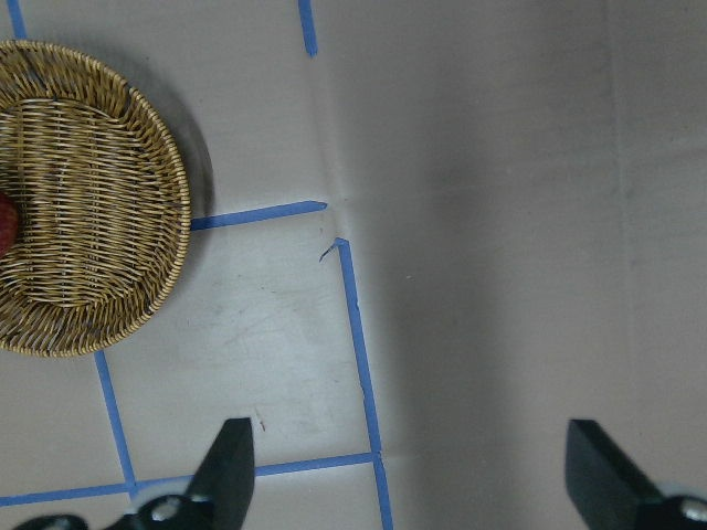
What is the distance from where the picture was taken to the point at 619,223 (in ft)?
1.420

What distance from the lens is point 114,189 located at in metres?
0.434

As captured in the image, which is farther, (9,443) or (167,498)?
(9,443)

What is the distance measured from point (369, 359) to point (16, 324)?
12.10 inches

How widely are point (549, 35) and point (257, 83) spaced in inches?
9.44

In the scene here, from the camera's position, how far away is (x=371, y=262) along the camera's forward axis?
444 mm

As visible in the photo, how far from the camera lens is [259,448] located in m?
0.474

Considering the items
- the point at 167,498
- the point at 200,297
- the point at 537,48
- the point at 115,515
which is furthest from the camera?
the point at 115,515

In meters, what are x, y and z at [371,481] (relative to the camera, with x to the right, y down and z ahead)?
(0.012, 0.203, 0.476)

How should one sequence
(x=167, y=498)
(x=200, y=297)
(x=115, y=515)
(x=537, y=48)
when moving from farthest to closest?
(x=115, y=515) > (x=200, y=297) > (x=537, y=48) > (x=167, y=498)

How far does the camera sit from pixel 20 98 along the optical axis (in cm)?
42.0

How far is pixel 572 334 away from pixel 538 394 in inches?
2.46

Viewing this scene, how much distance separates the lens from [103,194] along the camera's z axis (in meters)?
0.435

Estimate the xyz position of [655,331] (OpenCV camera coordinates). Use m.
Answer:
(0.260, 0.060, 0.447)

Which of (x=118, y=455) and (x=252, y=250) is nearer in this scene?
(x=252, y=250)

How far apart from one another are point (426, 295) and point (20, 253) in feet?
1.169

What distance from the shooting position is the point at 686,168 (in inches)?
16.73

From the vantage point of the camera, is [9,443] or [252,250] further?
[9,443]

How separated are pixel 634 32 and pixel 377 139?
8.77 inches

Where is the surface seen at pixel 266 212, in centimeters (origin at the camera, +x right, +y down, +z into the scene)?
(-7.9, -4.4, 43.9)

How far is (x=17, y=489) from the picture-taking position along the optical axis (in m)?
0.487

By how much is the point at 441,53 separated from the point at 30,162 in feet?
1.168

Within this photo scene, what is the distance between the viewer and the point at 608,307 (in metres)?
0.444
